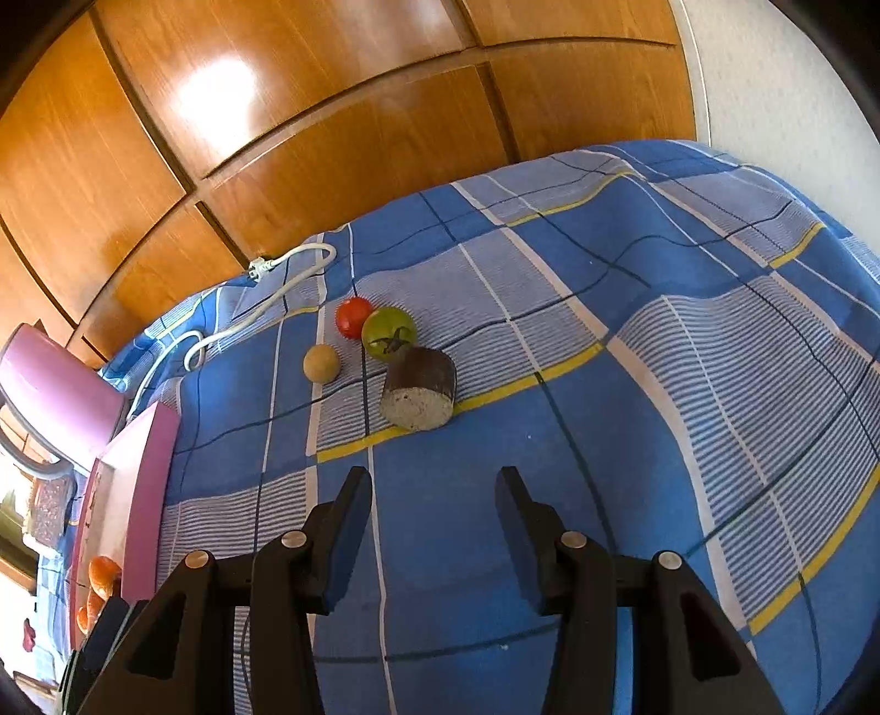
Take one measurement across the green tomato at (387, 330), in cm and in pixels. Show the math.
Real span ≈ 3.3 cm
Opposite edges: (364, 346), (411, 315)
Span in pixels = sqrt((411 - 364)^2 + (346 - 315)^2) = 56 px
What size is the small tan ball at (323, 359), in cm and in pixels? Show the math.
Real span ≈ 2.7 cm
Opposite edges: (313, 382), (331, 345)
Span in pixels = sqrt((331 - 313)^2 + (382 - 345)^2) = 41 px
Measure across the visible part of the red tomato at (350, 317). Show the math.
Real span ≈ 3.0 cm
Opposite edges: (342, 336), (360, 297)
Span in pixels = sqrt((360 - 342)^2 + (336 - 297)^2) = 43 px
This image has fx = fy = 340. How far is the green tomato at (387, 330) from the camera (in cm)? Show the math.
Distance from the camera = focal length * real span / span in pixels = 340 * 3.3 / 56 = 20.0 cm
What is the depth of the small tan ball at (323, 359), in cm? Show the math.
Distance from the camera = focal length * real span / span in pixels = 340 * 2.7 / 41 = 22.4 cm
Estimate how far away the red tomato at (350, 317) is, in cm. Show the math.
Distance from the camera = focal length * real span / span in pixels = 340 * 3.0 / 43 = 23.7 cm
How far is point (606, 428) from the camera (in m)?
0.128
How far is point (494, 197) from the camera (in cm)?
29.8
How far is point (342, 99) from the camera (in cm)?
27.7
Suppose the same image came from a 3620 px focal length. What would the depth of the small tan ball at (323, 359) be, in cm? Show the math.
Distance from the camera = focal length * real span / span in pixels = 3620 * 2.7 / 41 = 238.4 cm
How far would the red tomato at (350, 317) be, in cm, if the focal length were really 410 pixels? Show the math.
Distance from the camera = focal length * real span / span in pixels = 410 * 3.0 / 43 = 28.6 cm
